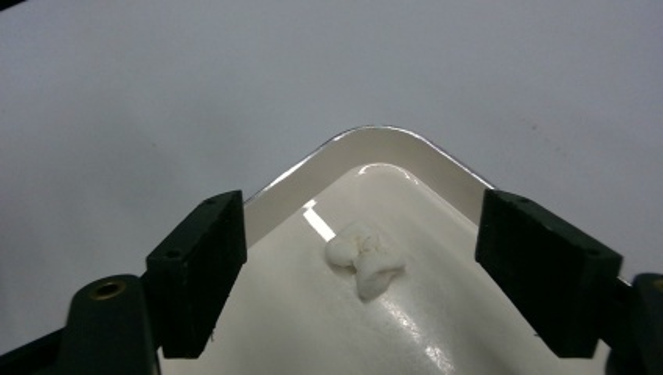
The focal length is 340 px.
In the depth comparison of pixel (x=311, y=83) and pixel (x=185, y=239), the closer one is pixel (x=185, y=239).
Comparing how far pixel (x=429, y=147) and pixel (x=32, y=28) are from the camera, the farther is pixel (x=32, y=28).
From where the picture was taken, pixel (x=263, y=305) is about 0.131m away.
